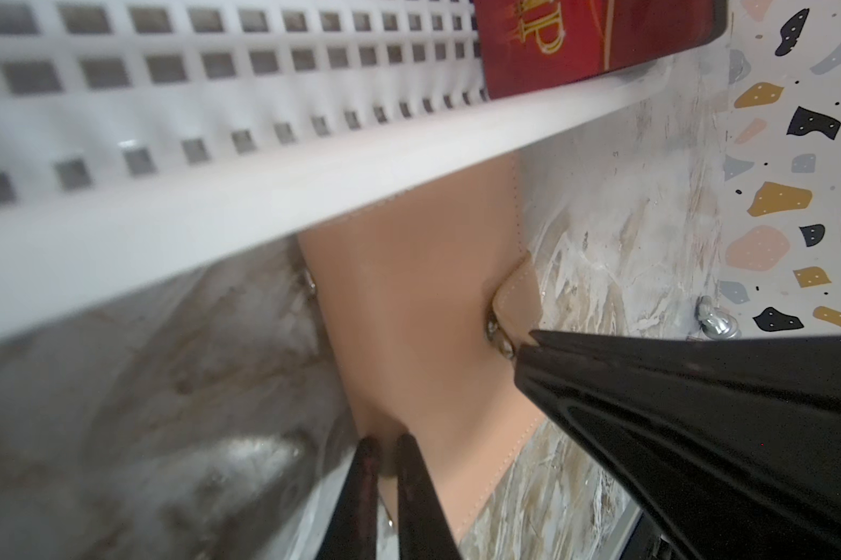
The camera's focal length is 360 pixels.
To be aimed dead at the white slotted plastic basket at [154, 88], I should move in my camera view up.
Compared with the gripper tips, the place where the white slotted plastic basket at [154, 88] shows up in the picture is higher.
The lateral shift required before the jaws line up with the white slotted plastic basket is 0.043 metres left.
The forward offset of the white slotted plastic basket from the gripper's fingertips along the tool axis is 0.010 metres.
